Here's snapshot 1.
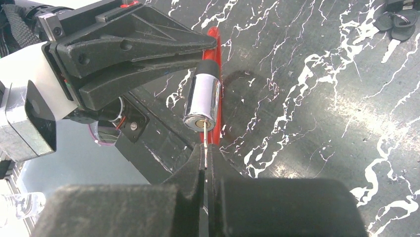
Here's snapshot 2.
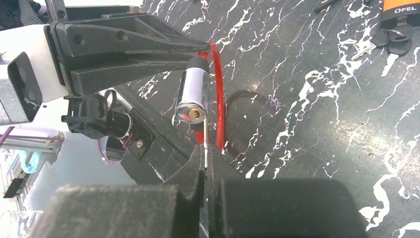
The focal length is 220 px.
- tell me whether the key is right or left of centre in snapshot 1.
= right
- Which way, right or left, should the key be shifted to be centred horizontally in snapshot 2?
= left
